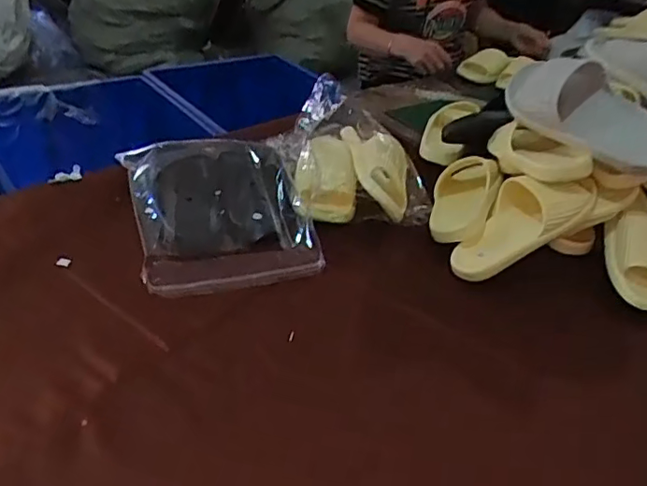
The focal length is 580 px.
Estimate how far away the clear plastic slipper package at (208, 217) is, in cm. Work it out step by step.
Opposite edges: (141, 278), (320, 242)
Actual size ≈ 26.6 cm
Size in pixels = √((320 − 141)² + (278 − 242)²) = 183 px
Depth = focal length × actual size ÷ size in pixels = 580 × 26.6 ÷ 183 = 84.3 cm
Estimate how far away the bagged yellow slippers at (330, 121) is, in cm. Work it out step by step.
Opposite edges: (303, 103), (424, 224)
Actual size ≈ 27.7 cm
Size in pixels = √((424 − 303)² + (224 − 103)²) = 171 px
Depth = focal length × actual size ÷ size in pixels = 580 × 27.7 ÷ 171 = 94.0 cm
